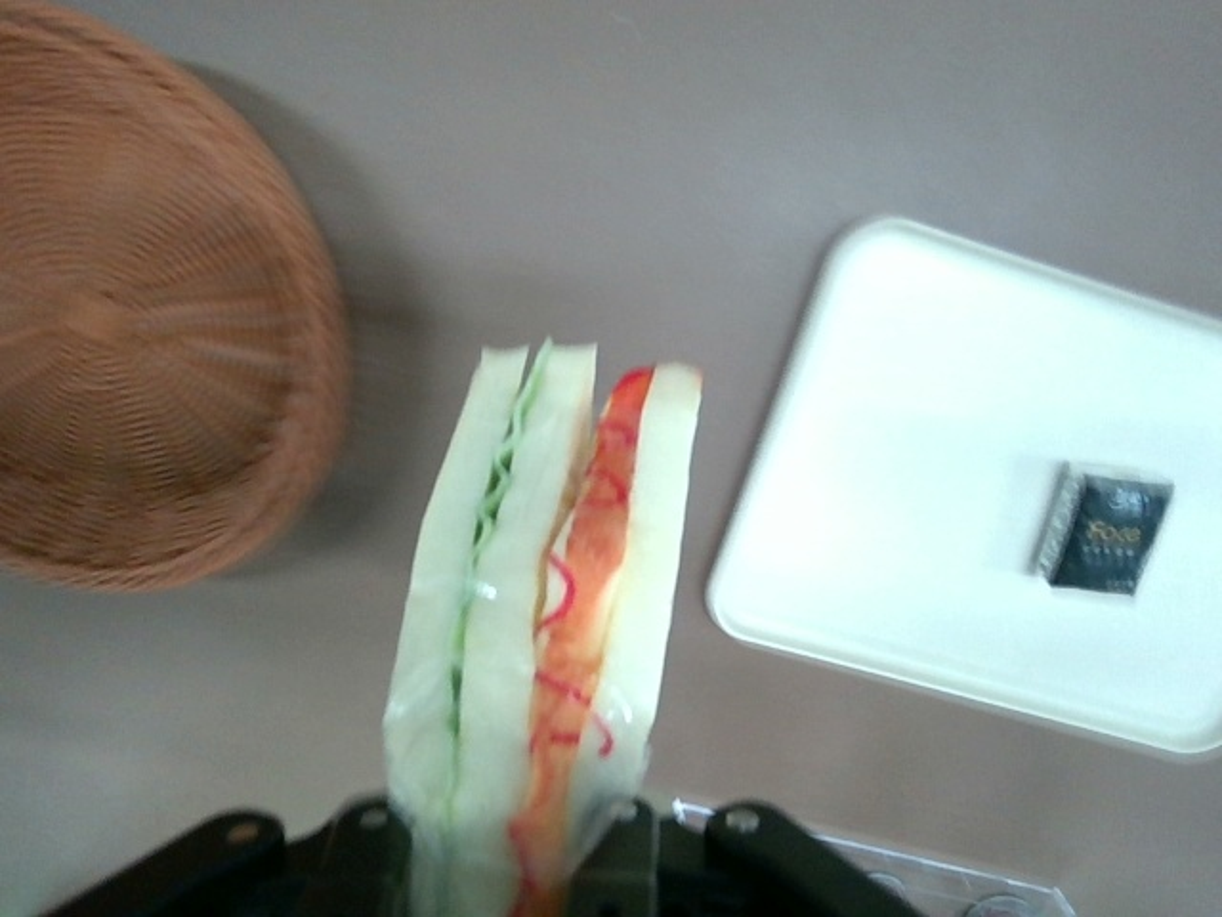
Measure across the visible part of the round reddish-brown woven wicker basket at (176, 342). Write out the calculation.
Physical size ~ 26.3 cm
Opposite edges: (173, 65), (173, 583)
Apparent size = 583 - 65 = 518 px
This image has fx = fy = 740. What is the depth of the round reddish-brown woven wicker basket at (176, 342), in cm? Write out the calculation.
Distance = focal length * physical size / apparent size = 740 * 26.3 / 518 = 37.6 cm
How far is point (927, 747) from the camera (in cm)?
50.9
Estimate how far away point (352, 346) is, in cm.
42.7
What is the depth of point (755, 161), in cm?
39.5
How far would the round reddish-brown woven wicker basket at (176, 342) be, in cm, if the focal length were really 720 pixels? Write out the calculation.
Distance = focal length * physical size / apparent size = 720 * 26.3 / 518 = 36.6 cm
